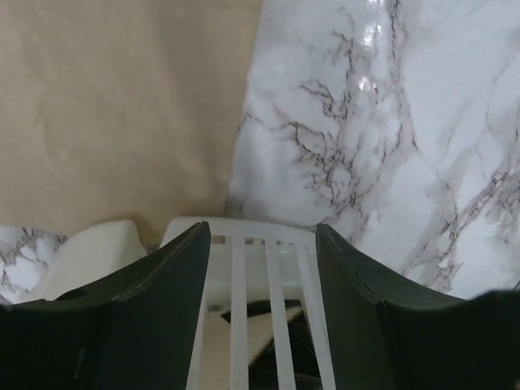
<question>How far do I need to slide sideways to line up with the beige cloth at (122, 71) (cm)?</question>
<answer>left by 7.3</answer>
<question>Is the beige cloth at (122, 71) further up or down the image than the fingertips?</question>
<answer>up</answer>
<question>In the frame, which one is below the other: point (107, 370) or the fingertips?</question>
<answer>point (107, 370)</answer>
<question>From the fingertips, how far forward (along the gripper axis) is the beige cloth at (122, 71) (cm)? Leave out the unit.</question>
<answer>7.7</answer>
